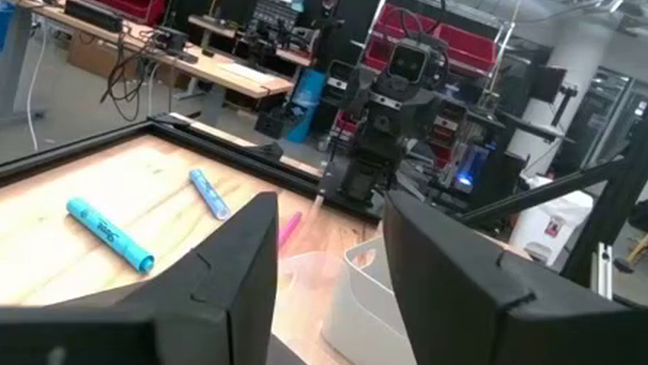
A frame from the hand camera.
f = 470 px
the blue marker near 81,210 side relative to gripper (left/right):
left
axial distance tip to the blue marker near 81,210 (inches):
12.6
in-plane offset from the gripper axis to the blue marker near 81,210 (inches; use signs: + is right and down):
[-8.7, 7.0]
